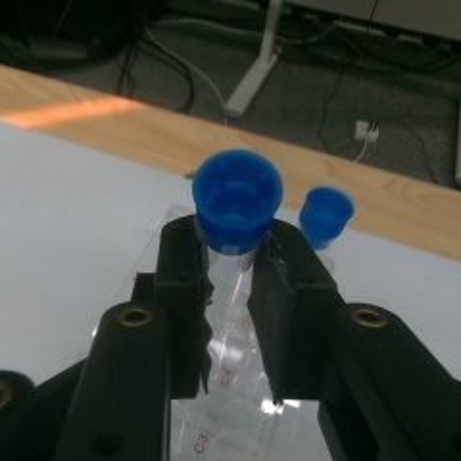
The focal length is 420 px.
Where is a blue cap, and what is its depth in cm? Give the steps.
Location: (235, 183)
Endpoints: (237, 150), (237, 252)
Apparent span = 252 - 150 = 102 px
True span ≈ 1.8 cm
Distance from the camera = focal length × true span / apparent span = 420 × 1.8 / 102 = 7.4 cm
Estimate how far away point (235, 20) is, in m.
1.85
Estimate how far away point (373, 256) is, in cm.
27.3
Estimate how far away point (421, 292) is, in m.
0.26
